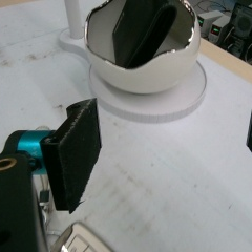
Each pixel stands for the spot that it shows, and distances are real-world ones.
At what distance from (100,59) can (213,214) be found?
0.625 feet

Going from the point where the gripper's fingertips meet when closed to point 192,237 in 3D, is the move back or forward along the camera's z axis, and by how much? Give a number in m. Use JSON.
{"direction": "forward", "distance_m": 0.080}

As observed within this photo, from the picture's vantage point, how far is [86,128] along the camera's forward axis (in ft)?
0.329

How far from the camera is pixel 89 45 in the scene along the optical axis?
0.263 metres

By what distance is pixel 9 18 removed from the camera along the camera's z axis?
44.4cm

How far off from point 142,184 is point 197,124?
10.5cm

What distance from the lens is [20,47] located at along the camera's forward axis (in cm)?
38.1

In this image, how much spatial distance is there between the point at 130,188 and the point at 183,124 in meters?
0.104

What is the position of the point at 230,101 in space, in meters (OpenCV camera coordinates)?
(0.145, -0.034, 0.301)

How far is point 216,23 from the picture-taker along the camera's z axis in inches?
59.47

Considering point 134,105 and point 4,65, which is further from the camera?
point 4,65

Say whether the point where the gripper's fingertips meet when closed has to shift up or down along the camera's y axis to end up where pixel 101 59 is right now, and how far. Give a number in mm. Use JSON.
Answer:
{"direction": "up", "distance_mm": 76}

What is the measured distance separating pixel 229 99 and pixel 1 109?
29.3 cm

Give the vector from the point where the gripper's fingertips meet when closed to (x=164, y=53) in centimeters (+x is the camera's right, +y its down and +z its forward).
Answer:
(1.4, -7.7, 10.8)

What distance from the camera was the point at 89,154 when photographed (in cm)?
10.2

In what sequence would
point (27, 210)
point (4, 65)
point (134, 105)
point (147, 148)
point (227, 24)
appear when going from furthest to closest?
point (227, 24) > point (4, 65) > point (134, 105) > point (147, 148) > point (27, 210)

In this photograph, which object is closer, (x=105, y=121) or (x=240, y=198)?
(x=240, y=198)

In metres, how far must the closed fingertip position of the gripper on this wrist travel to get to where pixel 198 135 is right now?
0.165

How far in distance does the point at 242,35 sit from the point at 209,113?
4.314ft

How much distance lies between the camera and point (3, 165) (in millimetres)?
76

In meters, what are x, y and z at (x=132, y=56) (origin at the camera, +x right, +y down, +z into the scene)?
(0.007, -0.071, 0.234)

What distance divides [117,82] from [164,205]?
140mm

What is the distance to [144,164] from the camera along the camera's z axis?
23.9cm

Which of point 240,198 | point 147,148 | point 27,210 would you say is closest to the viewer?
point 27,210

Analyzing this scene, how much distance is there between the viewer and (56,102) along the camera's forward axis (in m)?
0.301

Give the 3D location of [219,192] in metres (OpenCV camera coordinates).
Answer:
(0.092, 0.066, 0.216)

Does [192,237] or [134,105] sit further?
[134,105]
